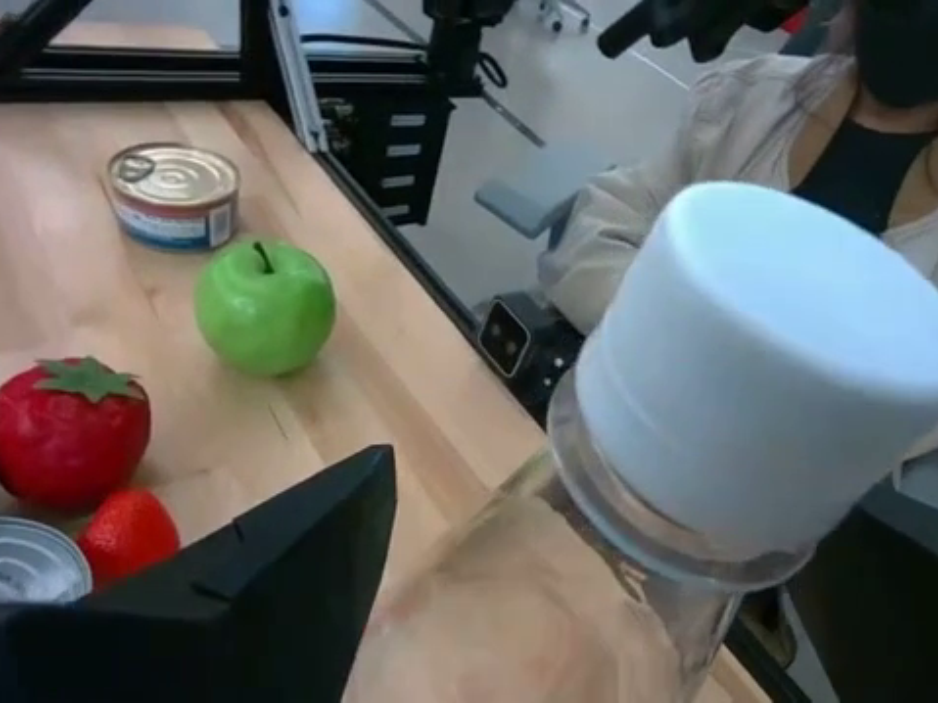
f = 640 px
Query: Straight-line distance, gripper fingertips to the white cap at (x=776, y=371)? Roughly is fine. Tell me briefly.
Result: Roughly 6 centimeters.
